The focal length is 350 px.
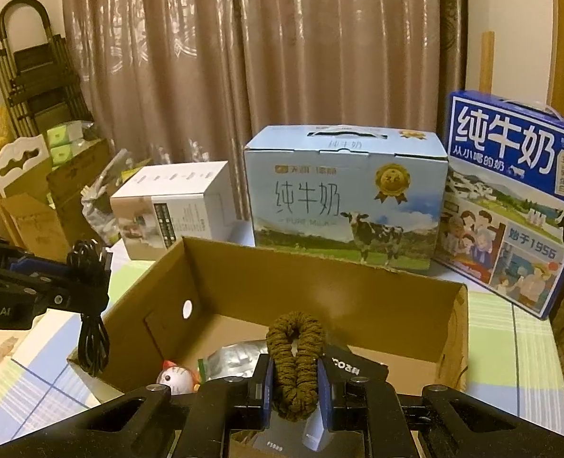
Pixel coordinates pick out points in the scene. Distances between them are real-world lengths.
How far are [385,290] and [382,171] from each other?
0.533ft

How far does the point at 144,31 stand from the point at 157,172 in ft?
3.700

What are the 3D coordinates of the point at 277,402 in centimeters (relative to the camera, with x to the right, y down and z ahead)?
(-0.2, 5.8, 11.0)

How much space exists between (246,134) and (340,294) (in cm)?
115.6

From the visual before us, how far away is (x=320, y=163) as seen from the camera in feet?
1.473

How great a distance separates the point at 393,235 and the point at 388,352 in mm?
163

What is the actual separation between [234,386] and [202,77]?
4.935 ft

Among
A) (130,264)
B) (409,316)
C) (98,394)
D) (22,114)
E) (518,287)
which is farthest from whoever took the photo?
(22,114)

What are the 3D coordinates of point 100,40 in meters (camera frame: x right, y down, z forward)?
(-0.894, -0.973, 1.426)

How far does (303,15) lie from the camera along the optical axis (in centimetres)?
113.2

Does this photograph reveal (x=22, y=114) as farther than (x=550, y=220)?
Yes

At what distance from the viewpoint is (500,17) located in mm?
558

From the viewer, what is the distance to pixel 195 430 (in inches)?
2.54

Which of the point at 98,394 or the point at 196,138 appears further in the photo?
the point at 196,138

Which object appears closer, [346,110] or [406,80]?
[406,80]

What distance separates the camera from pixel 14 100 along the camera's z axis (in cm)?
124.2

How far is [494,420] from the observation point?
62 mm

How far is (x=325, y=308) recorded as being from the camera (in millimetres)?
392

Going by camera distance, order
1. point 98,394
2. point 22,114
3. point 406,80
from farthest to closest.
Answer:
point 22,114, point 406,80, point 98,394

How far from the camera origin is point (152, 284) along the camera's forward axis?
372 millimetres

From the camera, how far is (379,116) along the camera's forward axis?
1247 mm

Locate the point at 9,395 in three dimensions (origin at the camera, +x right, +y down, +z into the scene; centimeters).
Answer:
(-39.5, 21.7, 35.5)

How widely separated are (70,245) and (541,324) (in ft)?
4.223
